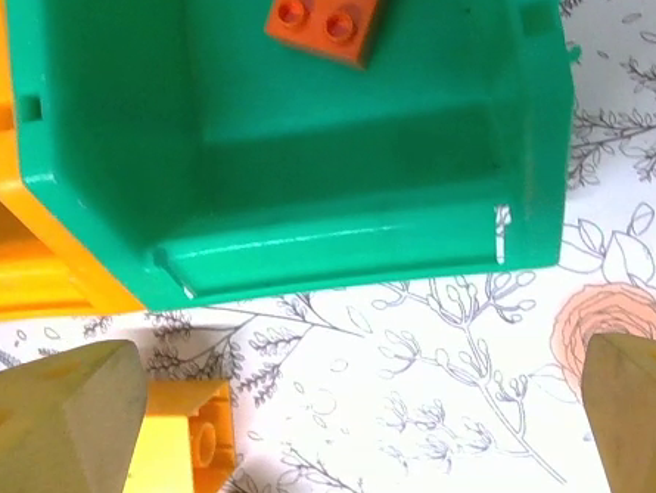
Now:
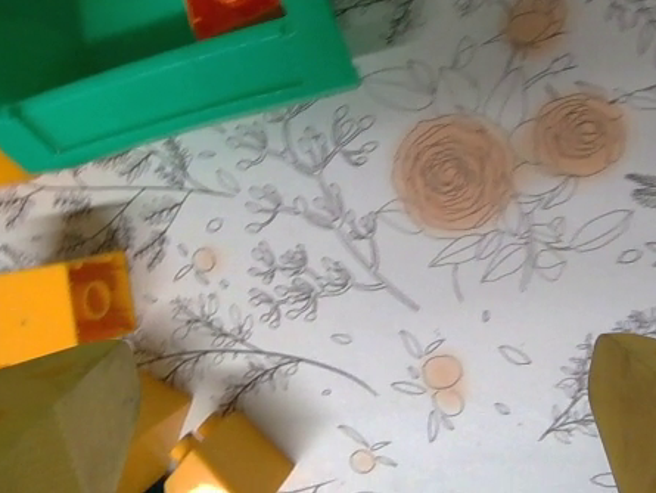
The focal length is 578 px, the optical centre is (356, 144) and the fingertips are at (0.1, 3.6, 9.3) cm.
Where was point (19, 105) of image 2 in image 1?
[163, 248]
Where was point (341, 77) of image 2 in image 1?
[543, 260]
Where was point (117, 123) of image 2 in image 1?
[267, 271]
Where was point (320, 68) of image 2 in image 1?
[526, 249]
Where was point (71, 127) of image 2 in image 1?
[214, 272]
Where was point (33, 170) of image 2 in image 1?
[156, 308]
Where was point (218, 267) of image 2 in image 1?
[340, 412]
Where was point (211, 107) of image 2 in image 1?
[386, 271]
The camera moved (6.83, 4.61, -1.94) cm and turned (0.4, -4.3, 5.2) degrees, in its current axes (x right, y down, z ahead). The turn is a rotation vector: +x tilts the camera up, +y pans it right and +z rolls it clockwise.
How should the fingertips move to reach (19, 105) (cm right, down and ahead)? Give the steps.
In image 1: (163, 248)
Lens distortion: small
Without the rotation = (163, 248) rotated by (-0.4, 4.3, -5.2) degrees = (220, 265)
Shift in x = 220 − 19 = 201 px
Pixels from centre = 220 − 356 = -136 px
Depth = (focal length × move right − pixels from centre × move ahead) / shift = (578 × 6.83 − (-136) × (-1.94)) / 201 = (3947.74 − 263.84) / 201 = 3683.9 / 201 = 18.3 cm
Right of the camera ≈ -10.8 cm
Down from the camera ≈ -1.2 cm
From the fingertips = (right, down, depth) − fingertips = (-10.8, -1.2, 18.3) − (0.1, 3.6, 9.3) = (-10.9, -4.8, 9.0) cm
Is that point where the fingertips would close? no
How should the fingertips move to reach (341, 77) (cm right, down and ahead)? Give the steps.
In image 1: (543, 260)
Lens distortion: small
Without the rotation = (543, 260) rotated by (-0.4, 4.3, -5.2) degrees = (603, 248)
Shift in x = 603 − 341 = 262 px
Pixels from centre = 603 − 356 = 247 px
Depth = (focal length × move right − pixels from centre × move ahead) / shift = (578 × 6.83 − 247 × (-1.94)) / 262 = (3947.74 − (-479.18)) / 262 = 4426.92 / 262 = 16.9 cm
Right of the camera = (x − centre x) × depth / focal length = (341 − 356) × 16.9 / 578 = -0.4 cm
Down from the camera = (y − centre y) × depth / focal length = (77 − 144) × 16.9 / 578 = -2.0 cm
From the fingertips = (right, down, depth) − fingertips = (-0.4, -2.0, 16.9) − (0.1, 3.6, 9.3) = (-0.5, -5.6, 7.6) cm
Is that point where the fingertips would close? no
